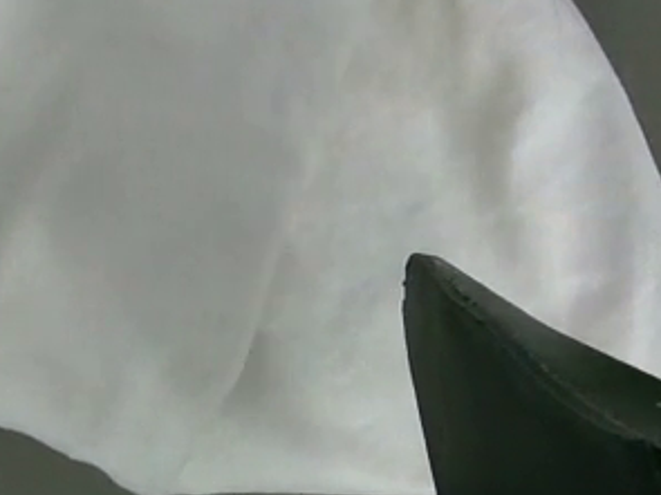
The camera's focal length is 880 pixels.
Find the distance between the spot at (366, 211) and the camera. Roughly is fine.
approximately 8 inches

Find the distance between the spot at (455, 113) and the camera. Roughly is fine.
approximately 8 inches

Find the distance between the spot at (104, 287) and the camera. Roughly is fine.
approximately 7 inches

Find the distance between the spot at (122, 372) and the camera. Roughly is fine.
approximately 7 inches

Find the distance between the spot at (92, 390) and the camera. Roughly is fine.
approximately 7 inches

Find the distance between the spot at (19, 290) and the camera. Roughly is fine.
approximately 7 inches

